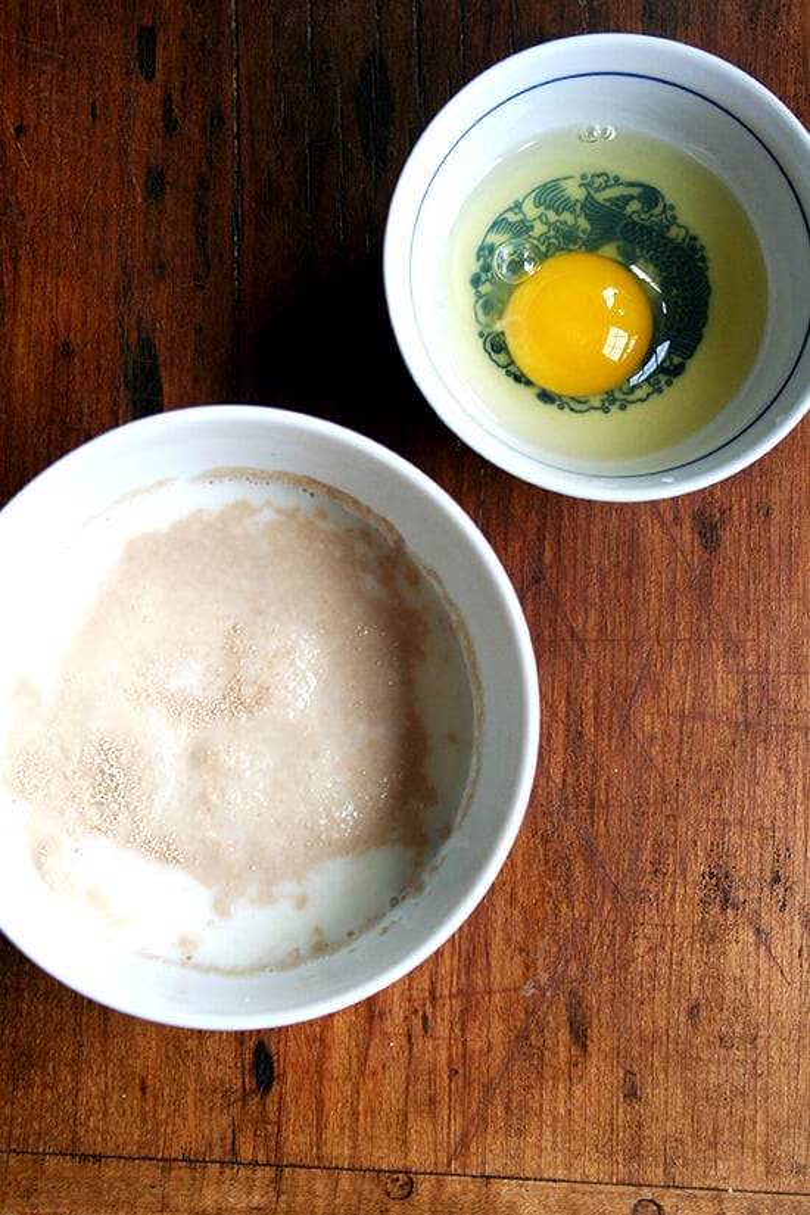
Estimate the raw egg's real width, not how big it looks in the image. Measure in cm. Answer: Close to 4.0 centimetres.
